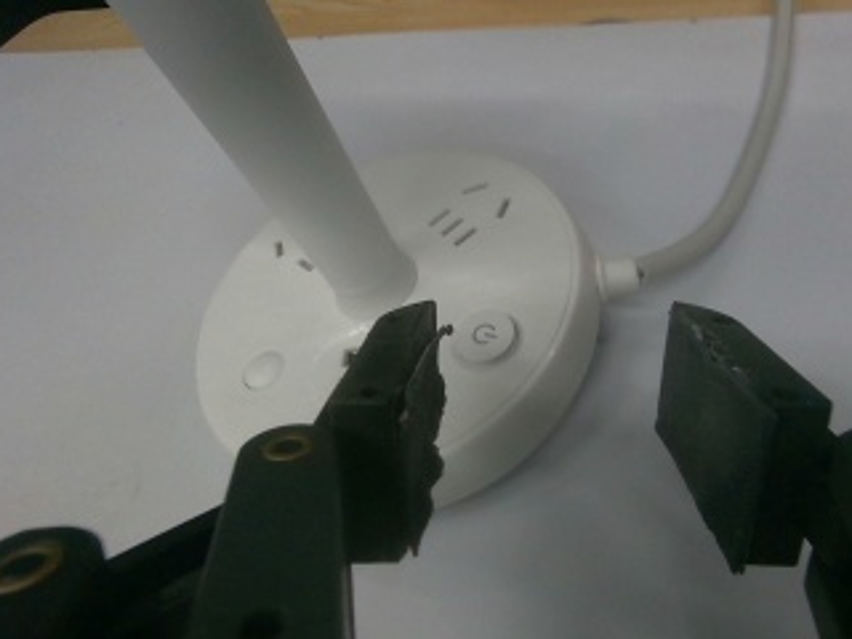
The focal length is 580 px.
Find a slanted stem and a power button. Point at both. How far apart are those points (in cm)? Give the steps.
Slanted stem: at (264, 131), depth ≈ 11.2 cm
Power button: at (485, 336), depth ≈ 14.2 cm
Difference across the image ≈ 5.9 cm
Depth difference = 14.2 − 11.2 = 3.0 cm
Total distance = √(difference across the image² + depth difference²) = √(5.9² + 3.0²) = 6.6 cm
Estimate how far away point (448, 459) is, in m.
0.131
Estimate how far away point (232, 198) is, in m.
0.256
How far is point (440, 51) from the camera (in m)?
0.282
